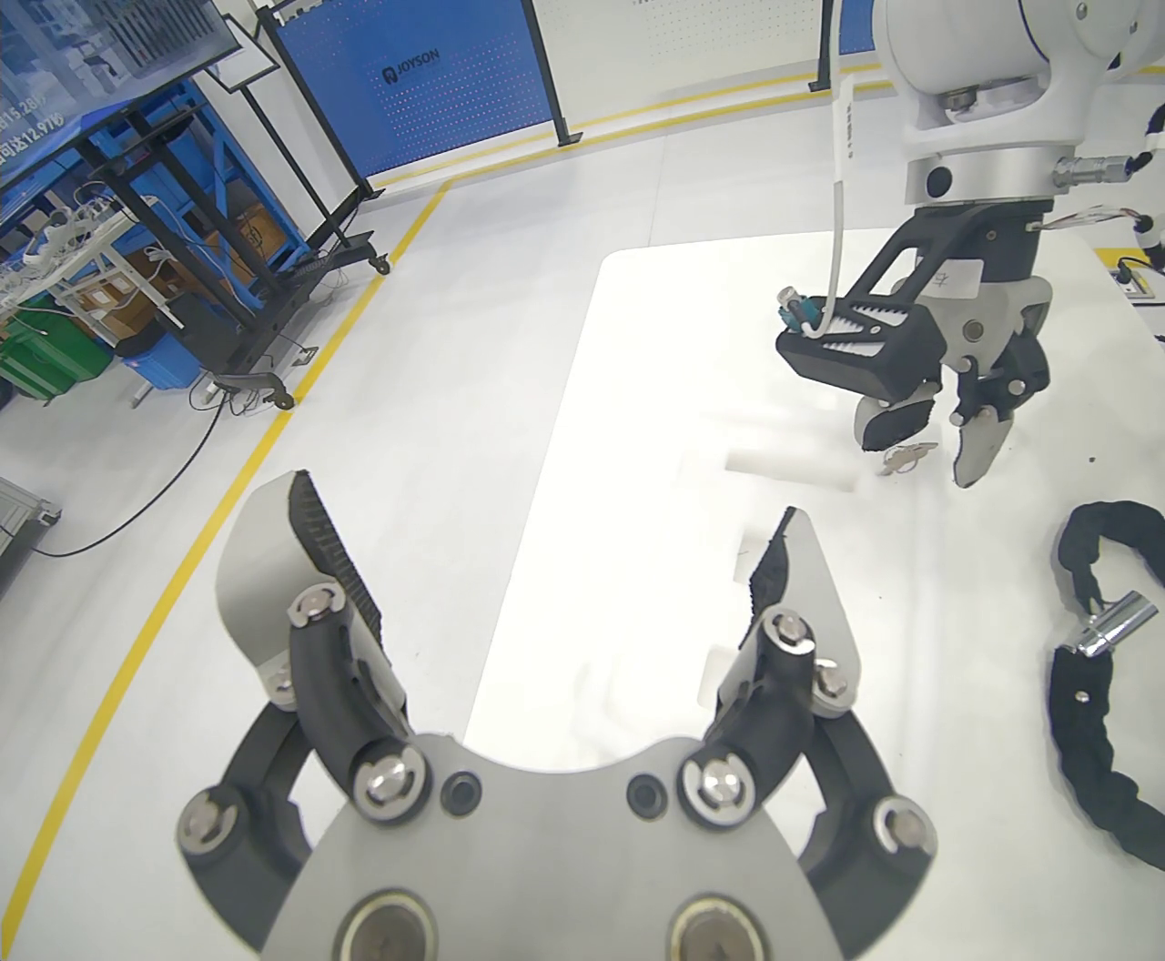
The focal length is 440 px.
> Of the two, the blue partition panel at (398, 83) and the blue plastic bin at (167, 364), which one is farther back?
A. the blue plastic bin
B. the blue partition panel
B.
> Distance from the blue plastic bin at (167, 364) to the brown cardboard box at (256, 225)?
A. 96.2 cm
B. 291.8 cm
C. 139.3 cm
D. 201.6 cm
A.
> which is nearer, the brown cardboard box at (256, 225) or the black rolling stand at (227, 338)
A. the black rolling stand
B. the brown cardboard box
A.
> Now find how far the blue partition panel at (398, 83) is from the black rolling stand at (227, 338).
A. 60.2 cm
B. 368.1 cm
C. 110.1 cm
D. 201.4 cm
D.
